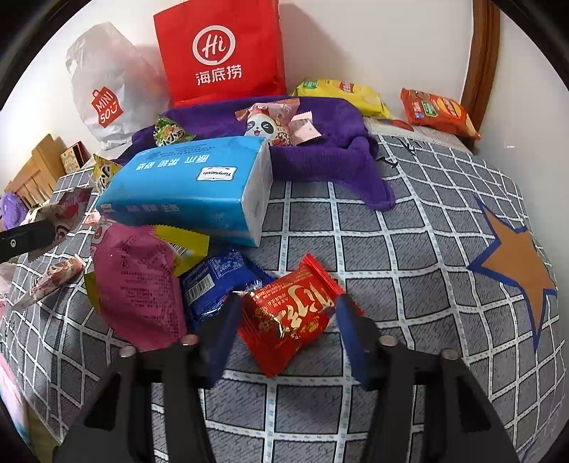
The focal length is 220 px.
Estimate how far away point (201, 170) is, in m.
0.142
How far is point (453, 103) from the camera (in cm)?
31.9
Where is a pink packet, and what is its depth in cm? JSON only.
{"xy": [135, 264], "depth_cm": 10.8}
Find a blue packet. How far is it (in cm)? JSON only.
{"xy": [206, 285], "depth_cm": 13.8}
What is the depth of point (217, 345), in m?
0.076
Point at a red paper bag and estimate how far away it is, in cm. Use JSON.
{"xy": [222, 66], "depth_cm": 28.7}
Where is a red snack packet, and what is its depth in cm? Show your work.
Position in the image: (291, 311)
Opposite edges: (263, 286), (312, 340)
Size in pixels = sqrt((312 - 263)^2 + (340 - 286)^2) = 73 px
True size ≈ 4.1 cm
Depth = focal length * true size / size in pixels = 220 * 4.1 / 73 = 12.4 cm
